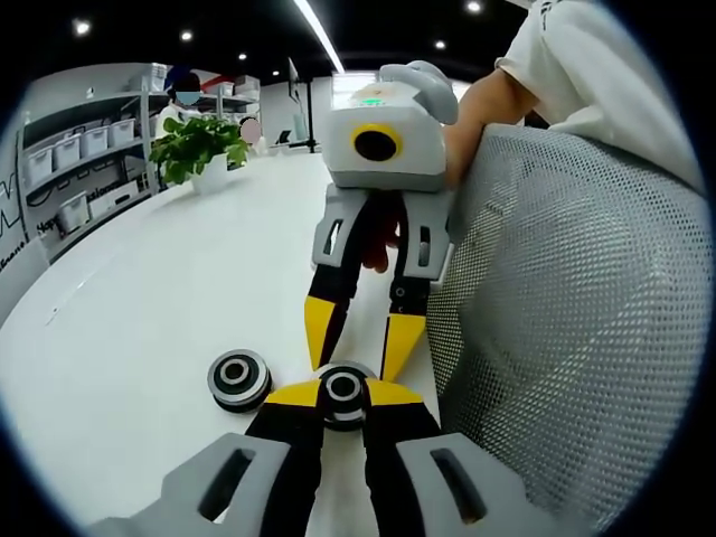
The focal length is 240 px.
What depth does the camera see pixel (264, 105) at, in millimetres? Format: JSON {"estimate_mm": 4450}
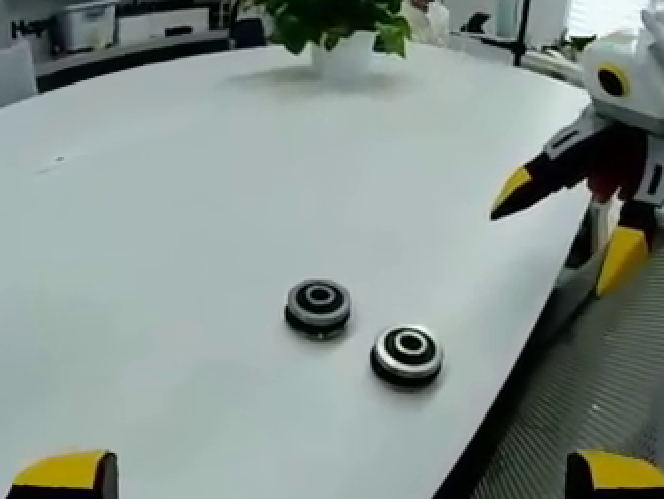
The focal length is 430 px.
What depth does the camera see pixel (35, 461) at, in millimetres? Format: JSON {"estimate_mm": 175}
